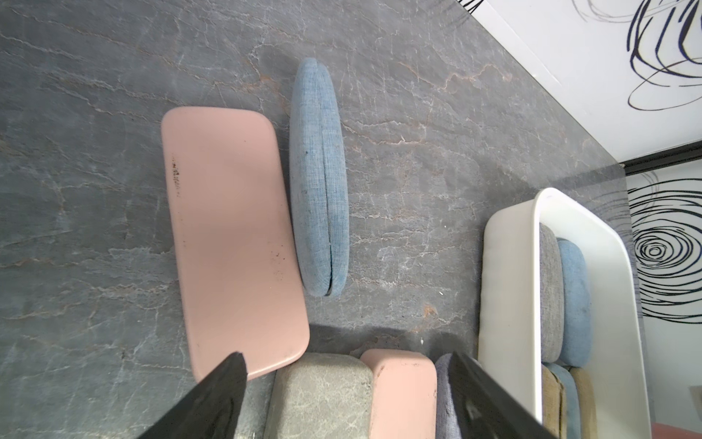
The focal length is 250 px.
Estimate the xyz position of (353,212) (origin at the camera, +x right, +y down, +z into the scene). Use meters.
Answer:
(0.004, -0.008, 0.233)

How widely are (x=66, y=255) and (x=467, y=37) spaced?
0.501m

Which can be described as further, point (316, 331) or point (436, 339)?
point (436, 339)

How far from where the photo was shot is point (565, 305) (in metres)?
0.328

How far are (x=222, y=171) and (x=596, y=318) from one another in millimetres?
508

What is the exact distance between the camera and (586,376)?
323mm

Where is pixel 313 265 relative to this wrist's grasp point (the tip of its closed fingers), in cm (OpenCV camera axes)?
(-2.1, -2.6, 5.6)

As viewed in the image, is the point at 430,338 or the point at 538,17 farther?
the point at 538,17

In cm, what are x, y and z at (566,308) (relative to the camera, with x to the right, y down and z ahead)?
(29.2, 10.7, 32.8)

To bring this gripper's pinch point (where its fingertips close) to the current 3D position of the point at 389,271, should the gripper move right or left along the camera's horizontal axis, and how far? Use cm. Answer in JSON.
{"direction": "right", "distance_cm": 4.0}

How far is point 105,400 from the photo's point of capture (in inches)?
5.44

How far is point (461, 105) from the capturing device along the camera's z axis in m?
0.341

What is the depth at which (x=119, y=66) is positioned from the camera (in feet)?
0.542

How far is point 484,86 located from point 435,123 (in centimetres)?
14.4

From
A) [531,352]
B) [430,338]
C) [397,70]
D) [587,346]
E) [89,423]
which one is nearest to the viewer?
[89,423]

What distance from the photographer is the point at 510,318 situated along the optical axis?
24.1 centimetres

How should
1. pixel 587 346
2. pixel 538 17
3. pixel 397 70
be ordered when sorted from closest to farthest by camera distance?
pixel 397 70 → pixel 587 346 → pixel 538 17

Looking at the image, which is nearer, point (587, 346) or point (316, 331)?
point (316, 331)

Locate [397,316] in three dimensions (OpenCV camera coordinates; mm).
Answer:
(48, 86, 239)

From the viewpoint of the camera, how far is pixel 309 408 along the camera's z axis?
15.6 cm

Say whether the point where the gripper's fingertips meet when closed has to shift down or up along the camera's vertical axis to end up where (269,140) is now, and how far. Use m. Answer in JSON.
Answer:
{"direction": "up", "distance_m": 0.105}

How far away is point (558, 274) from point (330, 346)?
0.303 m

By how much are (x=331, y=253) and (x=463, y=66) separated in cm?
35.6

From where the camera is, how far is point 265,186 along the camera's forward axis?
168 millimetres

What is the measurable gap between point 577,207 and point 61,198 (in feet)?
1.536

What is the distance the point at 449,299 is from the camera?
273 mm

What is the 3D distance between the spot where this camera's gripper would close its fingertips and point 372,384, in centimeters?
10.5
